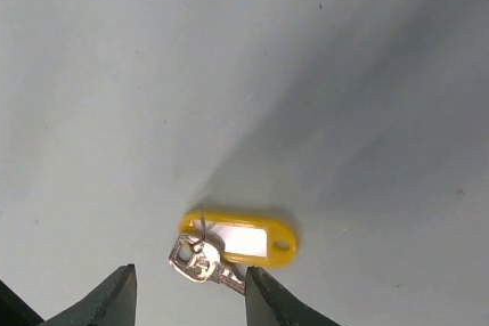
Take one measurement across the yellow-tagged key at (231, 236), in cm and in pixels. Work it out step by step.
Physical span ~ 5.0 cm
Opposite edges: (179, 228), (297, 247)
Apparent span = sqrt((297 - 179)**2 + (247 - 228)**2) = 120 px
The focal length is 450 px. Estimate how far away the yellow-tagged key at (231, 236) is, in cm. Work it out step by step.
Distance = focal length * physical span / apparent span = 450 * 5.0 / 120 = 18.8 cm
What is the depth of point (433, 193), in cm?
14.5
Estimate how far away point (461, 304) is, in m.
0.158
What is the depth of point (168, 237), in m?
0.195
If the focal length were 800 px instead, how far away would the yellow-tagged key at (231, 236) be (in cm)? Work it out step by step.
Distance = focal length * physical span / apparent span = 800 * 5.0 / 120 = 33.3 cm
